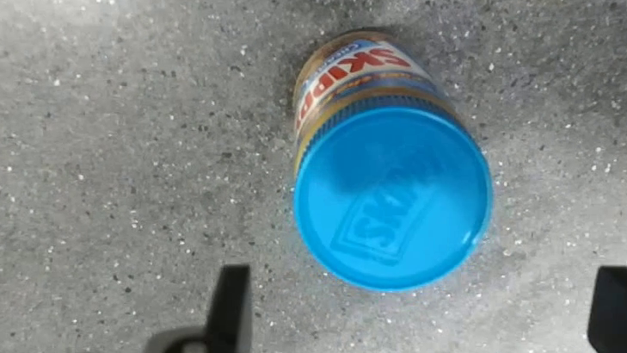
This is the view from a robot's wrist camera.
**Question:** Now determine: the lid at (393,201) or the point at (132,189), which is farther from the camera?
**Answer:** The point at (132,189)

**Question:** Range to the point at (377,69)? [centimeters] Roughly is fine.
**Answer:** 27 centimeters

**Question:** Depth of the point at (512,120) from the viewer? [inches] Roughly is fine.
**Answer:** 15 inches

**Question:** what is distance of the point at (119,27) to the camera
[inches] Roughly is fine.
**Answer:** 13 inches

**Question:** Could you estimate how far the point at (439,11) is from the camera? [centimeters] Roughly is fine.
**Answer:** 34 centimeters

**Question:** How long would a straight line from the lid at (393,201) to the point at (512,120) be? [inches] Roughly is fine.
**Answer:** 7 inches

